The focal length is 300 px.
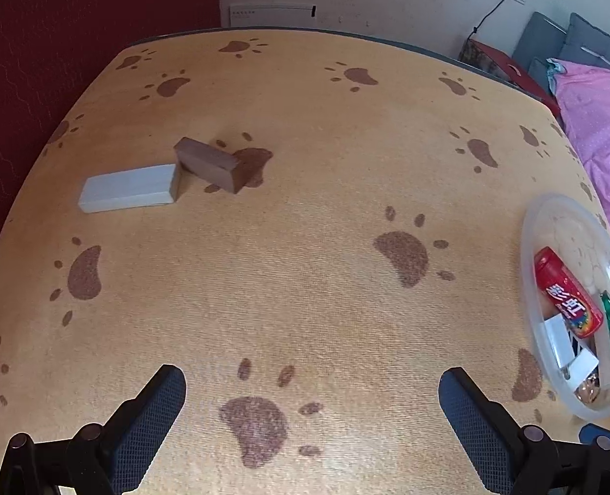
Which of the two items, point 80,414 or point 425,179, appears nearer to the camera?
point 80,414

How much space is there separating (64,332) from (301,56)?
38.5cm

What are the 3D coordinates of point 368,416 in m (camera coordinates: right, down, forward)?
(0.039, 0.102, 0.160)

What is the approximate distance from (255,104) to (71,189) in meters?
0.199

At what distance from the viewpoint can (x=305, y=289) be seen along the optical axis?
0.195m

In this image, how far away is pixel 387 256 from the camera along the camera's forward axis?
0.690 ft

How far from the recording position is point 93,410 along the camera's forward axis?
143mm

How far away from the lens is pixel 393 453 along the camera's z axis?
0.491 ft

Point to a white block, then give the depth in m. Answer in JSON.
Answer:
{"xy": [129, 188], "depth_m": 0.206}

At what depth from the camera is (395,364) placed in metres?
0.176

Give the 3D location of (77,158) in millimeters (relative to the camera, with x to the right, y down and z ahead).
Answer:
(-237, -101, 239)

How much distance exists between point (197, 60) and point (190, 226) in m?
0.262

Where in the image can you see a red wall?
(16, 144)

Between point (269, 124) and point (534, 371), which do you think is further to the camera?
point (269, 124)

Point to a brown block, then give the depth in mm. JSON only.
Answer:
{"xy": [212, 163], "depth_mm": 205}

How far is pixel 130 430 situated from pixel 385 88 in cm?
37.2

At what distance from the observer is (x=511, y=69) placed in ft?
3.164

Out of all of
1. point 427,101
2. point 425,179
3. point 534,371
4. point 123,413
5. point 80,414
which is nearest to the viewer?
point 123,413

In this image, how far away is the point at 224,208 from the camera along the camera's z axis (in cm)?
21.8

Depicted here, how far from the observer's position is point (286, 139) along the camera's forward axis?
255 millimetres
